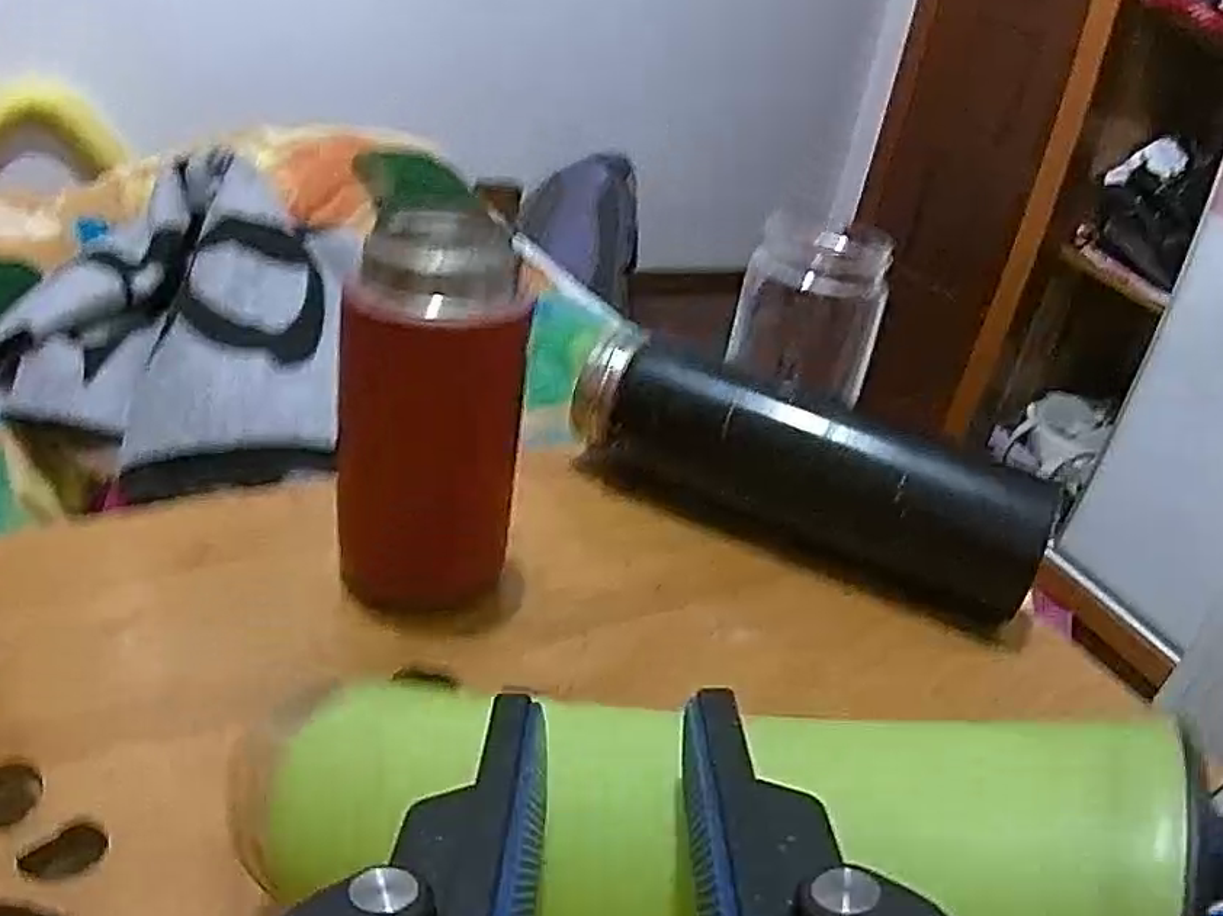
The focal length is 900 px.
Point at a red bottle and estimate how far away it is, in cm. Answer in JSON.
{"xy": [421, 458], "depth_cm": 26.8}
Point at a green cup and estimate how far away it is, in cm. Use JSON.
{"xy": [909, 822], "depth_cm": 11.4}
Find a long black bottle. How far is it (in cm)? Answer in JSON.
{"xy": [822, 488], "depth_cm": 35.1}
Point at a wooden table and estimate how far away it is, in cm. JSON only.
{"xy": [153, 662], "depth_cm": 25.3}
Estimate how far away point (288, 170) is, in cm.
89.3
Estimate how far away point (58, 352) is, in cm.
46.1
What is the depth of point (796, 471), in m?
0.355
